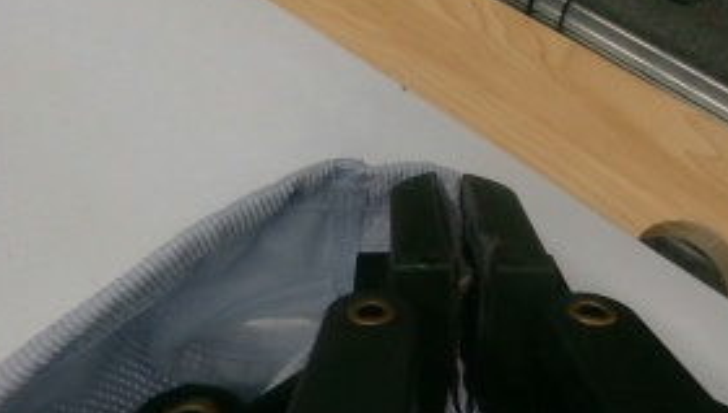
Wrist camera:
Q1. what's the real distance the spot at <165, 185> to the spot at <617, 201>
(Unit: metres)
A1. 0.210 metres

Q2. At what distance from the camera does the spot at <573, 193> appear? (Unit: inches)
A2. 10.5 inches

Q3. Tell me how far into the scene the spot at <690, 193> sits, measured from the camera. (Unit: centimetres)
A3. 26.4 centimetres

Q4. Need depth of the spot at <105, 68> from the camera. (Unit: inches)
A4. 11.5 inches

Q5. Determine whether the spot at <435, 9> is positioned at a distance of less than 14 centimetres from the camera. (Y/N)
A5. N

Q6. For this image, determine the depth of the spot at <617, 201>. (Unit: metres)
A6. 0.265 metres

